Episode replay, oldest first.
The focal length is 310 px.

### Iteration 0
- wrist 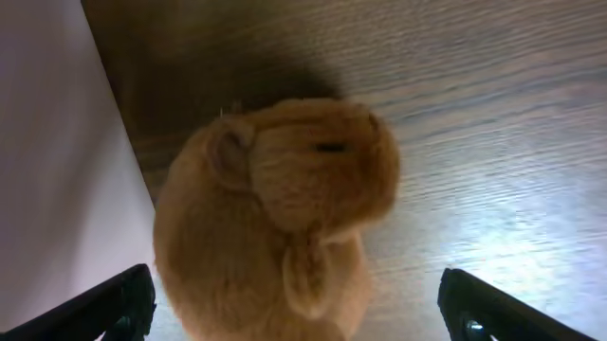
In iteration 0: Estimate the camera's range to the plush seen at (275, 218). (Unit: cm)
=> about 10 cm

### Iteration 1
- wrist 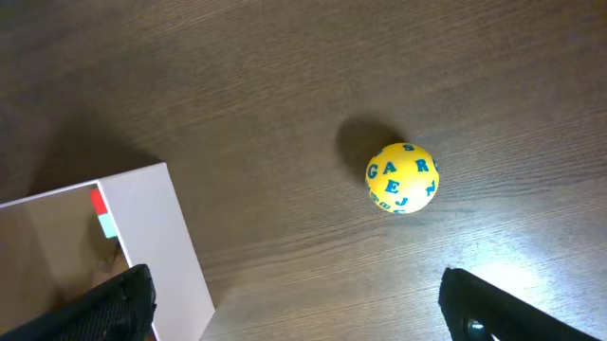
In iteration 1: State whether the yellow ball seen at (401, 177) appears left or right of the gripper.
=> right
